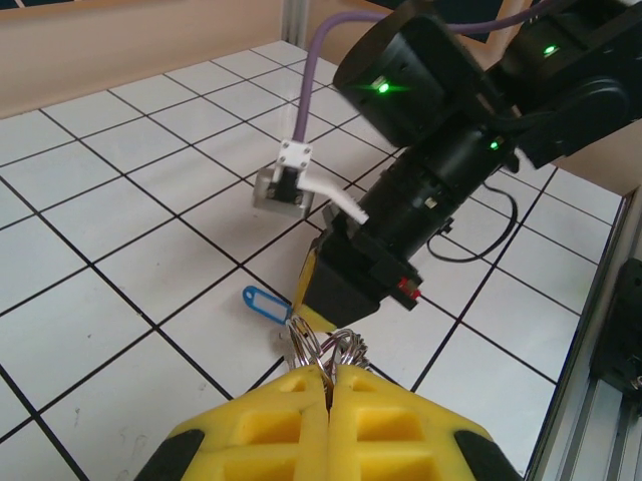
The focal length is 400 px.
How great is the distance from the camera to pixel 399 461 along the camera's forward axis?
0.059 meters

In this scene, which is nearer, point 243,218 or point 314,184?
point 314,184

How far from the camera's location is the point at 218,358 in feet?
1.079

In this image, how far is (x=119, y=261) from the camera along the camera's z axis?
15.14 inches

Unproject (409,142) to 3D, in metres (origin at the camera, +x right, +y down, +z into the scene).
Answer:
(0.057, -0.063, 0.248)

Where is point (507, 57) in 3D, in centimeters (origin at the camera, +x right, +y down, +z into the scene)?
(11.7, -11.5, 24.4)

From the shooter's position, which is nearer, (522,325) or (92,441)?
(92,441)

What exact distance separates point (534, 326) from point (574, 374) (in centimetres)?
5.4

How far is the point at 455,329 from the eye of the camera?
38.2 cm

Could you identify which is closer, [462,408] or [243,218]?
[462,408]

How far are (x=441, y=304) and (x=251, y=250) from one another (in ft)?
0.667

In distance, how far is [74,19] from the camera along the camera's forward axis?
0.552 m

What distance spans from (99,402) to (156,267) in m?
0.134

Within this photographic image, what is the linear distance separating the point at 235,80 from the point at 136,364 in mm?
528

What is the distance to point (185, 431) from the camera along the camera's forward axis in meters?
0.064

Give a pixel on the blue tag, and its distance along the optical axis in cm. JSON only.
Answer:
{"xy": [265, 304], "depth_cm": 35.4}

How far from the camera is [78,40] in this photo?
56.9 centimetres

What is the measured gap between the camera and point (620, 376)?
1.171ft

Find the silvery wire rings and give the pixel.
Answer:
(323, 347)
